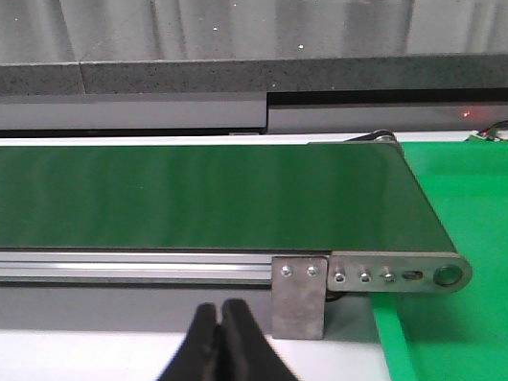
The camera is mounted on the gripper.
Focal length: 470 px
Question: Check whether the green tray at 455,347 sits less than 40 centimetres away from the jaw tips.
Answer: yes

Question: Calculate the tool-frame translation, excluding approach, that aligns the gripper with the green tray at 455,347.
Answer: 14.6 centimetres to the right; 11.6 centimetres down

